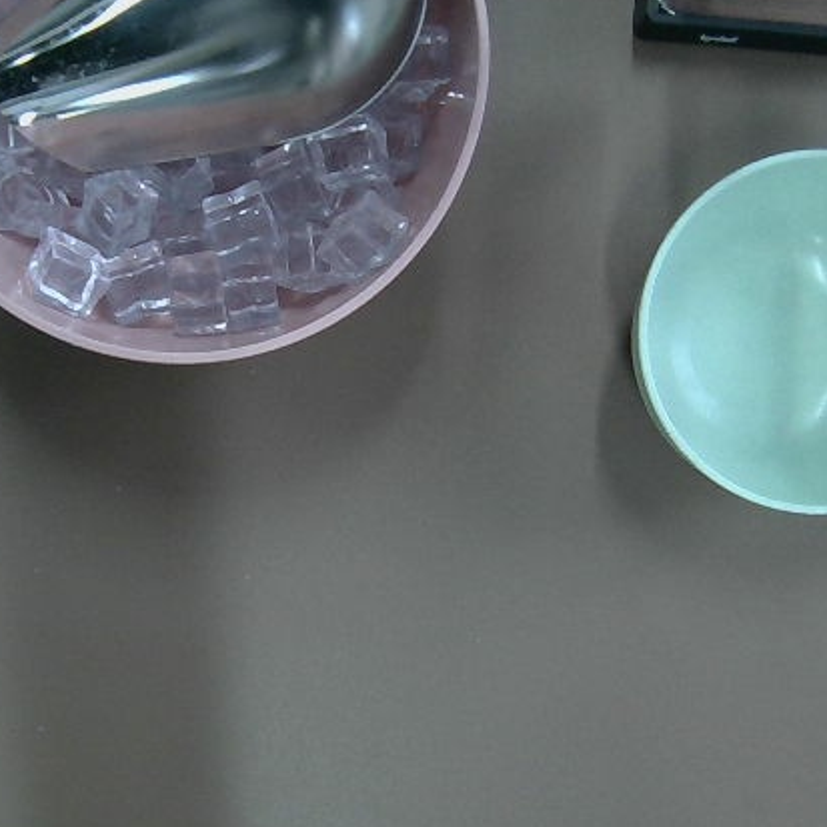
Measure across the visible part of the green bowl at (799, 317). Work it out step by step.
Actual span ≈ 13.5 cm
Edge pixels: (797, 153), (797, 511)
Span in the image = 511 - 153 = 358 px
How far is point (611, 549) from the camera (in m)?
0.404
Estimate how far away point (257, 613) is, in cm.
40.3
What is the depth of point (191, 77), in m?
0.300
